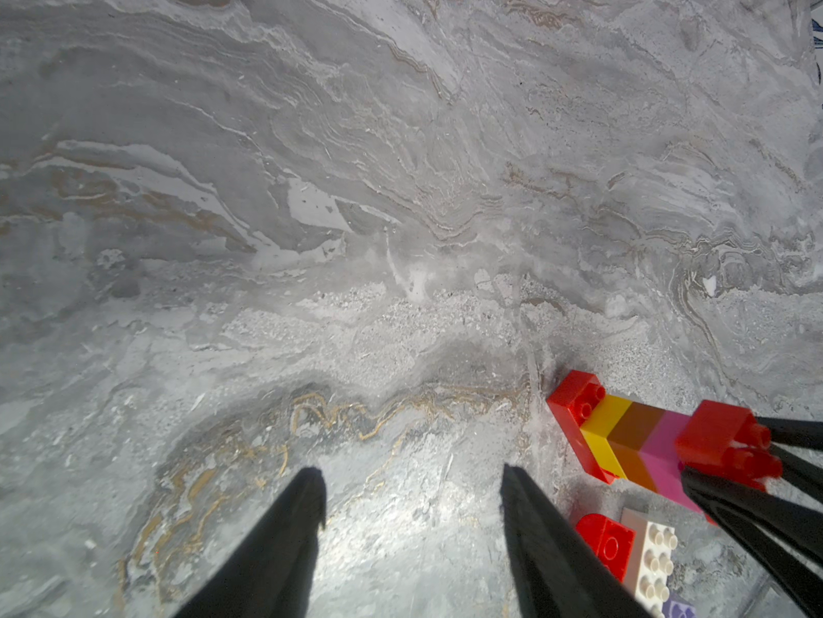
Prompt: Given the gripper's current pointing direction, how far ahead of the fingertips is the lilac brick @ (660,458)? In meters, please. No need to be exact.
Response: Around 0.06 m to go.

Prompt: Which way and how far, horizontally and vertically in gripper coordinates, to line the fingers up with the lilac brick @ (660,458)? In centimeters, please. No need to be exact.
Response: It's 13 cm right and 7 cm down in the gripper's frame.

